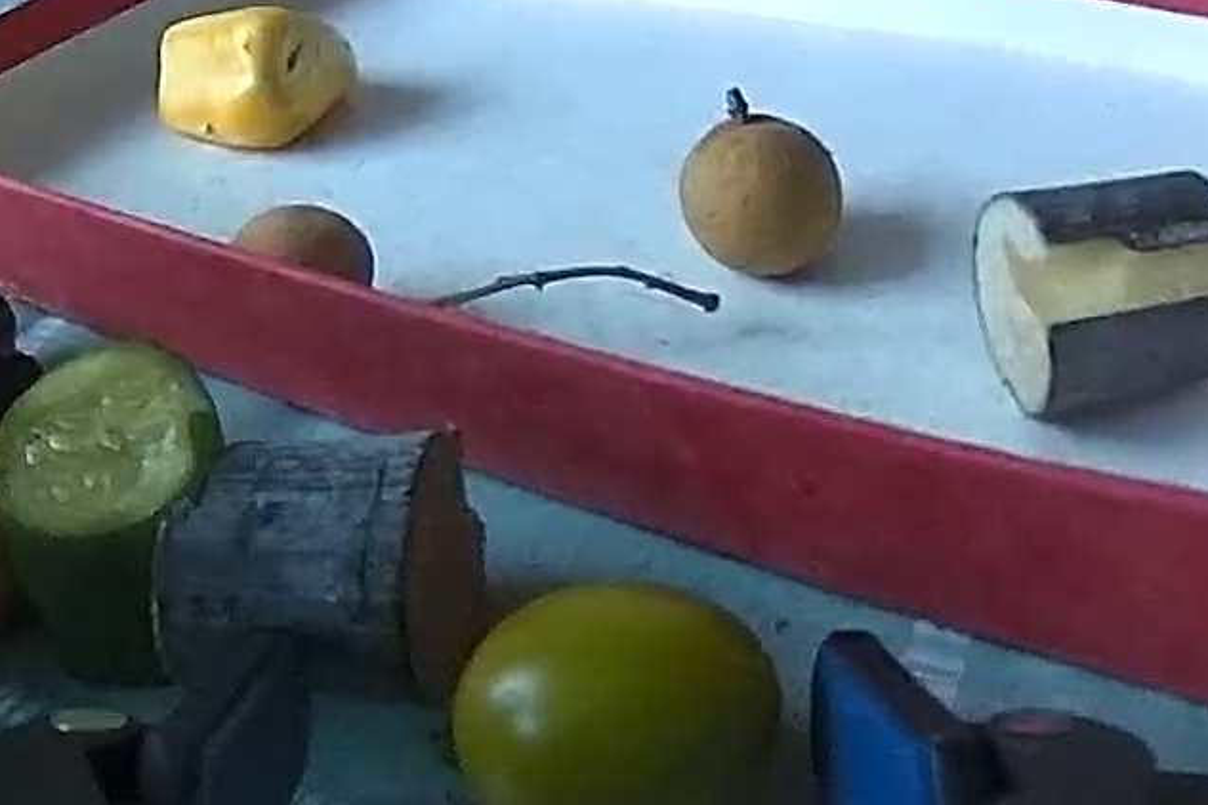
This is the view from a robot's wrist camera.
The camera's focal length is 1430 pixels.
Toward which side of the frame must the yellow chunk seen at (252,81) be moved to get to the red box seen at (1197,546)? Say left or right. right
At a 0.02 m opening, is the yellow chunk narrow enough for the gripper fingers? no
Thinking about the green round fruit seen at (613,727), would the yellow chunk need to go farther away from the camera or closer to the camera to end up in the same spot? closer
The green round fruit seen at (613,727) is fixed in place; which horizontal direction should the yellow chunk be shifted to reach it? right
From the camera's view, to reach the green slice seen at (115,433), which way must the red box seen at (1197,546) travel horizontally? left
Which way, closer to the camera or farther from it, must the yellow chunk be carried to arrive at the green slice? closer
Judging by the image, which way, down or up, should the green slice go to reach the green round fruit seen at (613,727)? down
